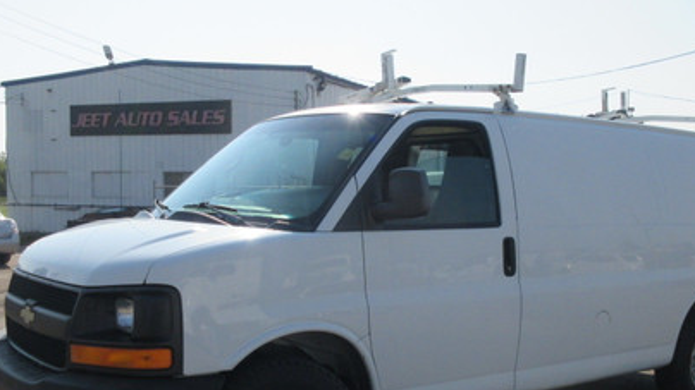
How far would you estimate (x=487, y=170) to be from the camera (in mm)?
4595

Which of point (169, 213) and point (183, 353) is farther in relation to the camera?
point (169, 213)

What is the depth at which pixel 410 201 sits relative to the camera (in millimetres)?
3960

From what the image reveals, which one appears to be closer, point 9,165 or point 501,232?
point 501,232

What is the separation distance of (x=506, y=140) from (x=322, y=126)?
109cm

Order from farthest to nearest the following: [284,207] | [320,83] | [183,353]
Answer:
[320,83] → [284,207] → [183,353]

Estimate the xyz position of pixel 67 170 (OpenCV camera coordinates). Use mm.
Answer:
(-11540, -974, 33866)

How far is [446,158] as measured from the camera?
4.54 m

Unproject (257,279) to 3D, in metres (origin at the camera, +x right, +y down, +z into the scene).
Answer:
(-0.41, 0.39, 3.67)

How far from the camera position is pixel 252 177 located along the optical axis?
4.59 metres

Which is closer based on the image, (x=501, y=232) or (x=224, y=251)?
(x=224, y=251)

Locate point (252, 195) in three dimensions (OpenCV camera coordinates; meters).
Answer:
(-0.52, 0.00, 4.40)

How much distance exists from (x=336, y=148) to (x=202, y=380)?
1475 mm

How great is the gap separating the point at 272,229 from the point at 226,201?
66 centimetres

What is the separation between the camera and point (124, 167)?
32892 millimetres

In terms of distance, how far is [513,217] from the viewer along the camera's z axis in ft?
15.0

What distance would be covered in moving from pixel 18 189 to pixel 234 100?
36.1 feet

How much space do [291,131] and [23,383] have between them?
202 cm

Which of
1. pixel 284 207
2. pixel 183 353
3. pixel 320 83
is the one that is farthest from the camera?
pixel 320 83

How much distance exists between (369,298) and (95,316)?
4.22 feet

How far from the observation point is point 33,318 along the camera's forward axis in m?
3.96

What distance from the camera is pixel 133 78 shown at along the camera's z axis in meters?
32.9

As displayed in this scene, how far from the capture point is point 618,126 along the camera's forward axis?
5521 millimetres
